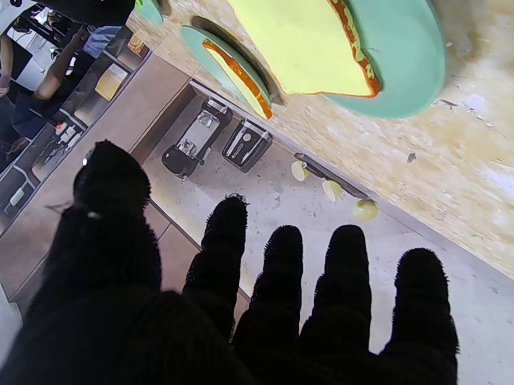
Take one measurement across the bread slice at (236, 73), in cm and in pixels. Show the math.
Real size ≈ 13.8 cm
Edge pixels: (210, 40), (270, 116)
Apparent size = √((270 − 210)² + (116 − 40)²) = 97 px
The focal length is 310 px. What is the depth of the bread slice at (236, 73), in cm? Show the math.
Depth = focal length × real size ÷ apparent size = 310 × 13.8 ÷ 97 = 44.1 cm
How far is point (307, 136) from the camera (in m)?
0.528
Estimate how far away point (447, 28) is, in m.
0.164
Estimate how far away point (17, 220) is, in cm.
86.1
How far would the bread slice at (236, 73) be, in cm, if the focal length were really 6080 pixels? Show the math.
Depth = focal length × real size ÷ apparent size = 6080 × 13.8 ÷ 97 = 865.0 cm
